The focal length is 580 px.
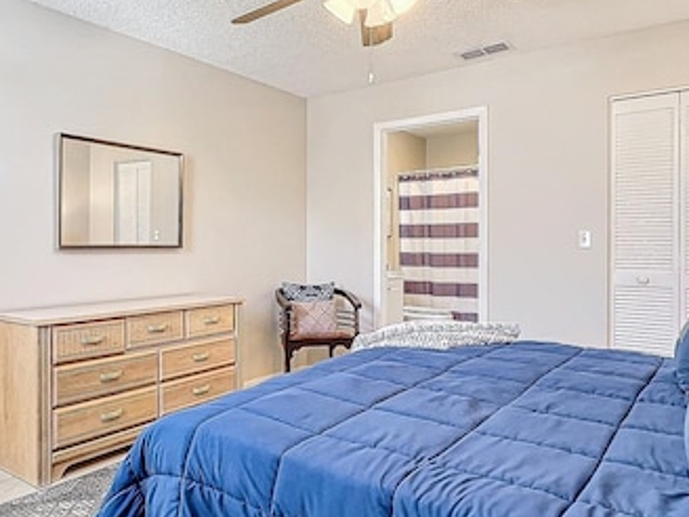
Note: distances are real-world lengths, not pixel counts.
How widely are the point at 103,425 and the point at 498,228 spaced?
9.65 feet

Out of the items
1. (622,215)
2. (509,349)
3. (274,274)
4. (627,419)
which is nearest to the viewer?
(627,419)

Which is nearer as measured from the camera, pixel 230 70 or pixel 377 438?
pixel 377 438

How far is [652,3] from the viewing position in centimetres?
353

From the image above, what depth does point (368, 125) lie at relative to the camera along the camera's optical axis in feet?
16.1

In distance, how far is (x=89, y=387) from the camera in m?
2.70

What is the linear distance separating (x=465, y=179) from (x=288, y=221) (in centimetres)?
230

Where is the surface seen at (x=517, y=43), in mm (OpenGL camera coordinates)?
(1053, 1385, -4050)

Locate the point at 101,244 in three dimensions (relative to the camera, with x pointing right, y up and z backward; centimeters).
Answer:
(-148, 8, -332)

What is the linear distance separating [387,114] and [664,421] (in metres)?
3.54

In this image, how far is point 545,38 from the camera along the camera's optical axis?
158 inches

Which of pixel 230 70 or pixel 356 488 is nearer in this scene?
pixel 356 488

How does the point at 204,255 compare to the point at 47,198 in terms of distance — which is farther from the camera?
the point at 204,255

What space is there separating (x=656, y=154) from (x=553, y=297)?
104 cm

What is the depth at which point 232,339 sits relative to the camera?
3693 millimetres

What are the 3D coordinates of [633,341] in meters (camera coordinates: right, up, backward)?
(1.70, -0.51, -4.02)

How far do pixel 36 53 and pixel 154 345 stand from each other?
173cm

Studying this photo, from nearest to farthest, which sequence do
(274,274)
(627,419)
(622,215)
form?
1. (627,419)
2. (622,215)
3. (274,274)

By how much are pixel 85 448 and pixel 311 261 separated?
9.35ft

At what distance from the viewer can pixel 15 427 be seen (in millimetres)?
2569

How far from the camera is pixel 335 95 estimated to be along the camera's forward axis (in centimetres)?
508

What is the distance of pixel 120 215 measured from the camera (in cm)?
344

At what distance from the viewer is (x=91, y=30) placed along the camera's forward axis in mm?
3229
